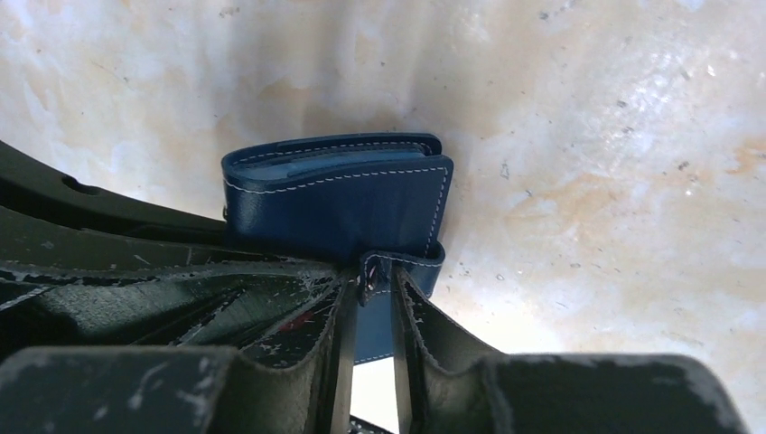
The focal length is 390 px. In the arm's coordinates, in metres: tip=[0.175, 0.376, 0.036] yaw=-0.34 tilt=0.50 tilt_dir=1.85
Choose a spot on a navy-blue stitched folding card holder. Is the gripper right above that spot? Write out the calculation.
Navy-blue stitched folding card holder: at (336, 198)
Going straight down, the gripper lands at: (372, 273)
Error right in the image ≈ -0.007 m
Error up in the image ≈ 0.037 m
Image right, in the arm's axes = (cos(yaw), sin(yaw)) = (cos(-0.34), sin(-0.34)) = (0.943, -0.333)
Image up, in the arm's axes = (-sin(yaw), cos(yaw)) = (0.333, 0.943)
Move = error right × image right + error up × image up = -0.007 × (0.943, -0.333) + 0.037 × (0.333, 0.943) = (0.006, 0.037) m
New position = tip + move = (0.175, 0.376) + (0.006, 0.037) = (0.181, 0.413) m
Length of the move = √(0.006² + 0.037²) = 0.037 m
Lined up (within 0.02 m)? 0.037 ≥ 0.02, so no
